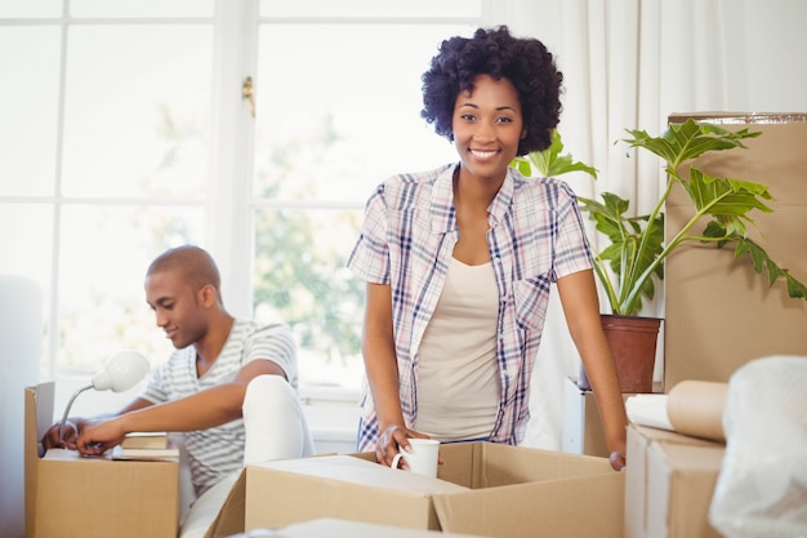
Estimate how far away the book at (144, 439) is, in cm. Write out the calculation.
Opposite edges: (122, 442), (168, 441)
Physical size ≈ 8.3 cm
Apparent size = sqrt((168 - 122)^2 + (442 - 441)^2) = 46 px
Focal length ≈ 970 px
Depth = focal length * physical size / apparent size = 970 * 8.3 / 46 = 175.0 cm
